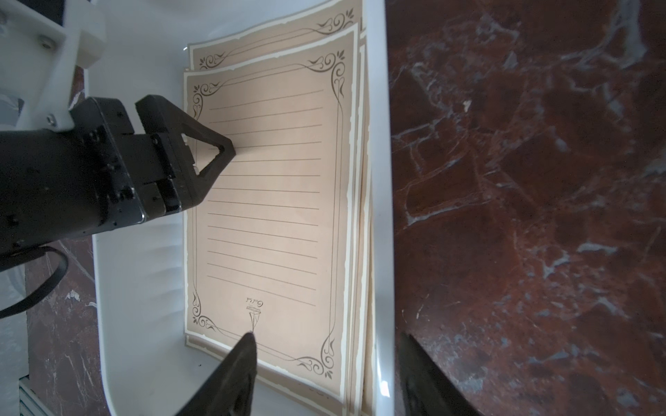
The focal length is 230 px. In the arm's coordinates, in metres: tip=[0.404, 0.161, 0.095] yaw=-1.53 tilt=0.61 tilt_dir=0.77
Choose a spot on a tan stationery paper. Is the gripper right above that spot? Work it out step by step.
Tan stationery paper: at (274, 254)
Spot straight below the gripper: (373, 284)
Error right in the picture ≈ -0.088 m
Error up in the picture ≈ 0.012 m
Picture right, in the arm's axes = (cos(yaw), sin(yaw)) = (cos(-1.53), sin(-1.53)) = (0.041, -0.999)
Picture up, in the arm's axes = (-sin(yaw), cos(yaw)) = (0.999, 0.041)
Move = error right × picture right + error up × picture up = -0.088 × (0.041, -0.999) + 0.012 × (0.999, 0.041) = (0.008, 0.088) m
New position = tip + move = (0.404, 0.161) + (0.008, 0.088) = (0.412, 0.249) m
Distance to move = √(0.008² + 0.088²) = 0.088 m
Lined up (within 0.02 m)? 0.088 ≥ 0.02, so no
